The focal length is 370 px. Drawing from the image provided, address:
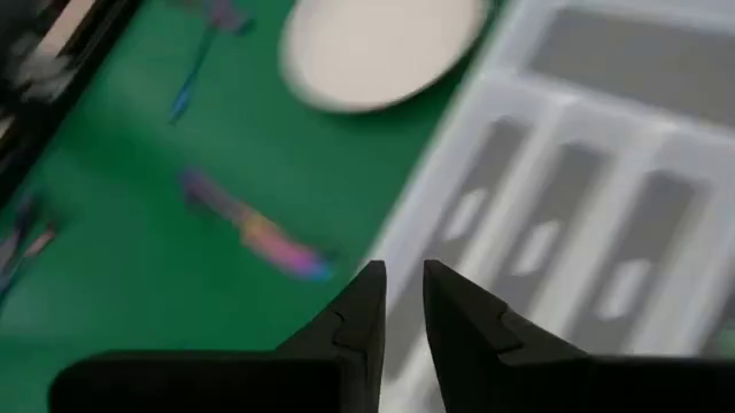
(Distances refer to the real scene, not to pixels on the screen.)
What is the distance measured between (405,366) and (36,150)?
1.925 ft

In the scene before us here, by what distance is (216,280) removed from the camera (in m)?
0.361

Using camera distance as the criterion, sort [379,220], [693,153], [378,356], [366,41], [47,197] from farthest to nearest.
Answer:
[47,197] > [366,41] > [379,220] > [693,153] > [378,356]

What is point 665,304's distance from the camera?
236mm

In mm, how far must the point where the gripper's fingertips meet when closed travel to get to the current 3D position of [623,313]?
213

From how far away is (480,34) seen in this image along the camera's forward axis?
1.102ft

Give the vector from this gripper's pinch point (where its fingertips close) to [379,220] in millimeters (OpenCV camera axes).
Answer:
(-2, -8, 213)

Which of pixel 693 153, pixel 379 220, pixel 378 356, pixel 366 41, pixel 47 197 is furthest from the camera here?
pixel 47 197

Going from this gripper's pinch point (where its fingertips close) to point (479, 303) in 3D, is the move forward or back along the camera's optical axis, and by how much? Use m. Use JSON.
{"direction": "back", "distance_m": 0.033}

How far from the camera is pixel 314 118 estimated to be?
14.93 inches

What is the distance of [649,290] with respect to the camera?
242 millimetres

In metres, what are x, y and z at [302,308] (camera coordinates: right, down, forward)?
(-0.058, 0.086, 0.323)

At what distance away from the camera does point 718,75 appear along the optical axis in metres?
0.262

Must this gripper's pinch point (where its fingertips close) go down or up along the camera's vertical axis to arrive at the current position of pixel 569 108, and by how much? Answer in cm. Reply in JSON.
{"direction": "up", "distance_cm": 8.9}

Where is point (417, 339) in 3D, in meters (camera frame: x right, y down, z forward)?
(0.036, 0.097, 0.278)

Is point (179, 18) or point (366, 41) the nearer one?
point (366, 41)

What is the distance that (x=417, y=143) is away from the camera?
0.331 meters

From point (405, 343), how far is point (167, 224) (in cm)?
29.1

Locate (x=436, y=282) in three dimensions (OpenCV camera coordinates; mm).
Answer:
(16, 17, 88)

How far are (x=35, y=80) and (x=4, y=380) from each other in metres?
0.402

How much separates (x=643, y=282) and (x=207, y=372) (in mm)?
290

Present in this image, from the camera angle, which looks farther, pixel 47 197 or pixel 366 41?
pixel 47 197

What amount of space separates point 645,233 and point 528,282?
3.31 inches

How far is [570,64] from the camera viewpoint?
0.990 feet

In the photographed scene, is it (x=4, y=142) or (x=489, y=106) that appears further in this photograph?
(x=4, y=142)

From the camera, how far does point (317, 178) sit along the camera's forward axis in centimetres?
35.7

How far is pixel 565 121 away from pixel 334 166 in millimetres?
196
